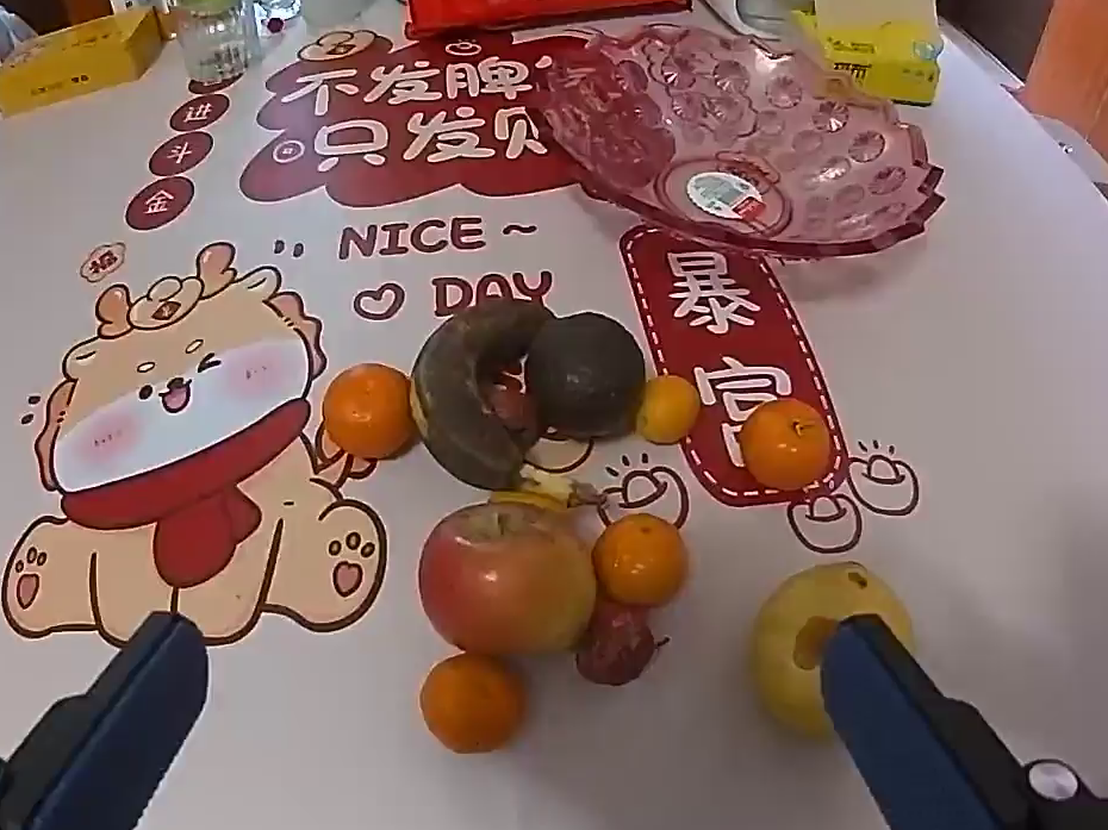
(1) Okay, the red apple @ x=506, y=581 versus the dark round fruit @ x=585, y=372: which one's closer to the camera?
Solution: red apple
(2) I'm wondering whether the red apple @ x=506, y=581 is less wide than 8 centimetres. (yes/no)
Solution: yes
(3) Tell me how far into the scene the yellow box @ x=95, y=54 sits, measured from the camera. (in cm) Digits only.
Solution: 59.7
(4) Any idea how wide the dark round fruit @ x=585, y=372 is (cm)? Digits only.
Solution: 5.5
